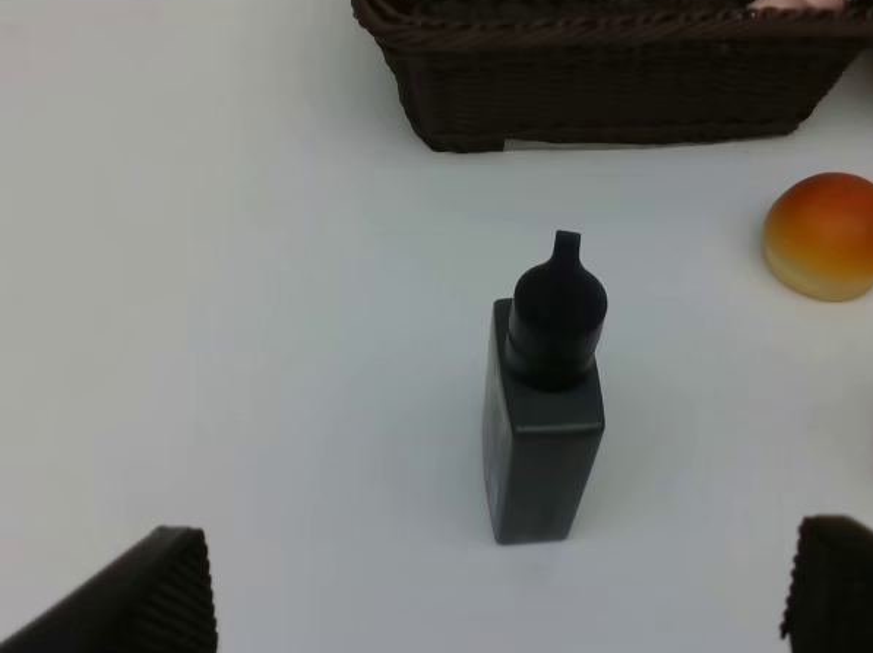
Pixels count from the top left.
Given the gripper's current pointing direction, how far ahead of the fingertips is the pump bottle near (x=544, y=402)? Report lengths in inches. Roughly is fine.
6 in.
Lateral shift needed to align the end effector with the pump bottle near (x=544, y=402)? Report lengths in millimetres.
20 mm to the right.
